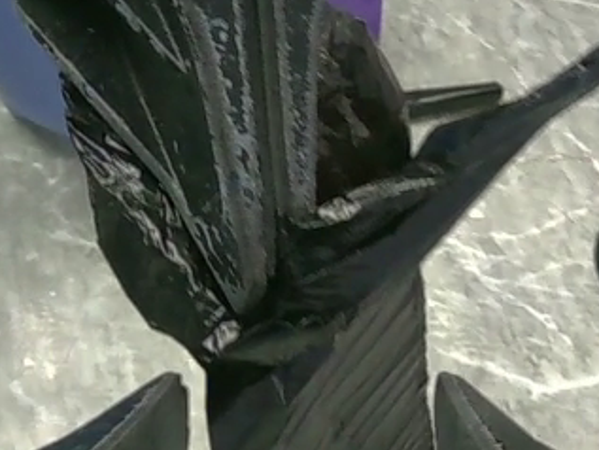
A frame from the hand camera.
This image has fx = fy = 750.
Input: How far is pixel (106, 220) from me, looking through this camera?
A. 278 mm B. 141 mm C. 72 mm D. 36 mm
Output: B. 141 mm
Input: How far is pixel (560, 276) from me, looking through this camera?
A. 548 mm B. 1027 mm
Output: A. 548 mm
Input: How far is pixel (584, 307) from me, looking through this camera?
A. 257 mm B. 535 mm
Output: B. 535 mm
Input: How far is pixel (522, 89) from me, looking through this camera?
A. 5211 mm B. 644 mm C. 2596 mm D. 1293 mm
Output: B. 644 mm
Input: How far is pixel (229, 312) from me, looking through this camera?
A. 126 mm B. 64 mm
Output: A. 126 mm
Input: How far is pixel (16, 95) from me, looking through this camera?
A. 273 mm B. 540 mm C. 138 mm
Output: B. 540 mm
